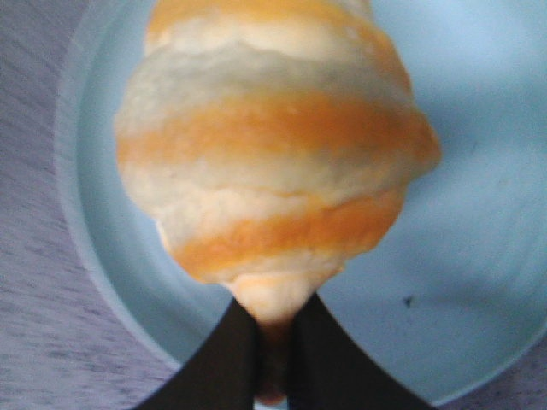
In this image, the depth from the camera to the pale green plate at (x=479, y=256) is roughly 17.8 centimetres.
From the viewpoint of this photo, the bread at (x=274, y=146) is 9.0 centimetres away.
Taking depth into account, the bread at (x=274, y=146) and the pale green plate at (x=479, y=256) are 12.8 centimetres apart.
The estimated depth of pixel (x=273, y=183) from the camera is 9.2 centimetres.
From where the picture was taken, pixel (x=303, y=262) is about 9.7 centimetres away.
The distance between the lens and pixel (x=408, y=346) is 17.3 centimetres.
